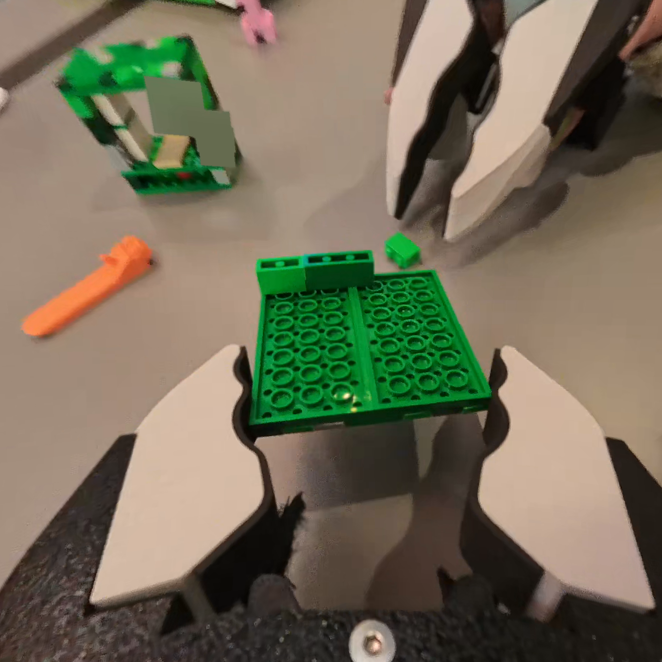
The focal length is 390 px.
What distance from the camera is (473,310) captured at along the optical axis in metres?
0.181

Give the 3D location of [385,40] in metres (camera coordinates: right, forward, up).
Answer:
(0.046, 0.325, 0.219)

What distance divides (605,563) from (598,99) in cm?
21.4

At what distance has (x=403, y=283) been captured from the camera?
0.142 metres

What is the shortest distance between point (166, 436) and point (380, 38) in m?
0.352

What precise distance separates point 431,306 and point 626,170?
6.62 inches

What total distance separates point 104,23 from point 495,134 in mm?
436

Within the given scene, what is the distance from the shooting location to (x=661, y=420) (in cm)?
13.7

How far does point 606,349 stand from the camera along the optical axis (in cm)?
15.7

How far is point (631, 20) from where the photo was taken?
135 millimetres

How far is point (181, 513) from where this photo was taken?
0.070m

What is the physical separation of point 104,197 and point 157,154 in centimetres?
4.8

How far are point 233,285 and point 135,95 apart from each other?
8.79 inches

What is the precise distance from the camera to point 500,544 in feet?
0.198

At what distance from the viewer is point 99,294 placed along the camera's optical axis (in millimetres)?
224

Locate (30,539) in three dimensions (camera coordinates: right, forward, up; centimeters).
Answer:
(-11.9, 16.2, -8.6)

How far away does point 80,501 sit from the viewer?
0.242 feet

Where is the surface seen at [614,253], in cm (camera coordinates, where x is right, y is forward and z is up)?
(13.9, 18.2, 3.7)
